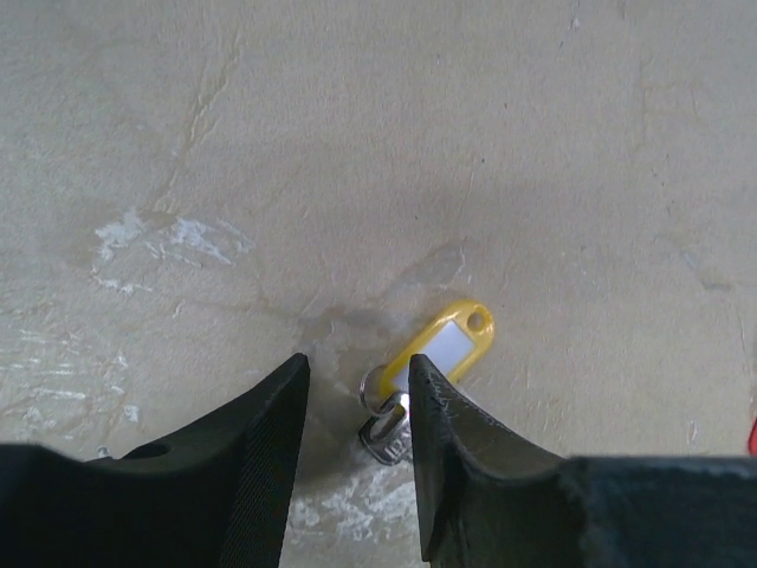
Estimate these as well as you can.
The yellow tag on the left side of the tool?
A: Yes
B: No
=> B: No
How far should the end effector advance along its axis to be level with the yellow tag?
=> 1.6 cm.
